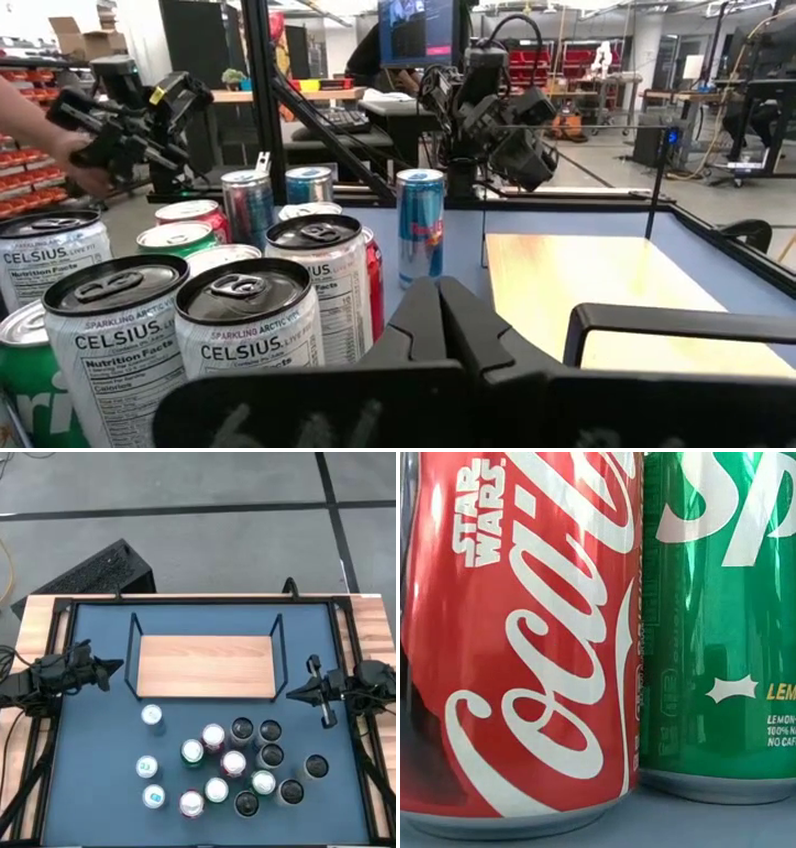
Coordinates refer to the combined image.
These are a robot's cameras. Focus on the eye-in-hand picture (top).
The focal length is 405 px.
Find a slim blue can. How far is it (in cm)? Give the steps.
Pixel: (421, 224)
Opposite edges: (398, 228), (443, 228)
Size in the image = 443 - 398 = 45 px
Physical size ≈ 5.1 cm
Depth = focal length * physical size / size in the image = 405 * 5.1 / 45 = 45.9 cm
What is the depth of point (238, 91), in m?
2.714
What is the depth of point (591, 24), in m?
4.948
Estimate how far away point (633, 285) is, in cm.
38.1
